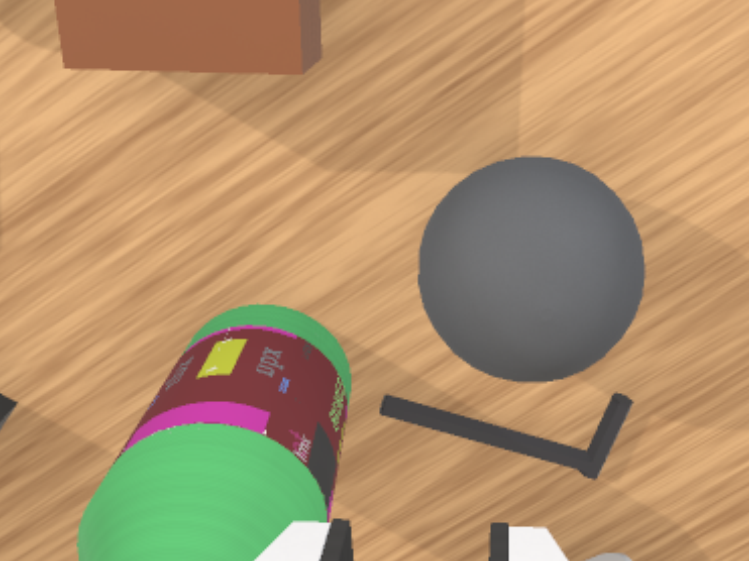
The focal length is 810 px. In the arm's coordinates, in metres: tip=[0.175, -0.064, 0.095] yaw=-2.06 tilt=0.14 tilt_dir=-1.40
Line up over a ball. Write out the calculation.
Ball: at (531, 269)
Where the gripper would land: (422, 251)
Gap right in the image: about 0.023 m
Gap up in the image: about 0.003 m
Image right, in the arm's axes = (cos(yaw), sin(yaw)) = (cos(-2.06), sin(-2.06)) = (-0.470, -0.883)
Image up, in the arm's axes = (-sin(yaw), cos(yaw)) = (0.883, -0.470)
Move = gap right * image right + gap up * image up = 0.023 * (-0.470, -0.883) + 0.003 * (0.883, -0.470) = (-0.008, -0.022) m
New position = tip + move = (0.175, -0.064) + (-0.008, -0.022) = (0.167, -0.086) m
Distance to move = sqrt((-0.008)^2 + (-0.022)^2) = 0.023 m
Lined up already (within 0.02 m)? 0.023 >= 0.02, so no
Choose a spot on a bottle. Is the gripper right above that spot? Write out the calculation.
Bottle: at (204, 489)
Where the gripper would land: (422, 251)
Gap right in the image: about -0.043 m
Gap up in the image: about -0.030 m
Image right, in the arm's axes = (cos(yaw), sin(yaw)) = (cos(-2.06), sin(-2.06)) = (-0.470, -0.883)
Image up, in the arm's axes = (-sin(yaw), cos(yaw)) = (0.883, -0.470)
Move = gap right * image right + gap up * image up = -0.043 * (-0.470, -0.883) + (-0.030) * (0.883, -0.470) = (-0.006, 0.052) m
New position = tip + move = (0.175, -0.064) + (-0.006, 0.052) = (0.169, -0.012) m
Distance to move = sqrt((-0.006)^2 + 0.052^2) = 0.052 m
Lined up (within 0.02 m)? 0.052 >= 0.02, so no
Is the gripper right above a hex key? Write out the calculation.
Hex key: at (515, 438)
Where the gripper would land: (422, 251)
Gap right in the image: about 0.026 m
Gap up in the image: about -0.070 m
Image right, in the arm's axes = (cos(yaw), sin(yaw)) = (cos(-2.06), sin(-2.06)) = (-0.470, -0.883)
Image up, in the arm's axes = (-sin(yaw), cos(yaw)) = (0.883, -0.470)
Move = gap right * image right + gap up * image up = 0.026 * (-0.470, -0.883) + (-0.070) * (0.883, -0.470) = (-0.074, 0.010) m
New position = tip + move = (0.175, -0.064) + (-0.074, 0.010) = (0.101, -0.054) m
Distance to move = sqrt((-0.074)^2 + 0.010^2) = 0.075 m
Lined up (within 0.02 m)? 0.075 >= 0.02, so no
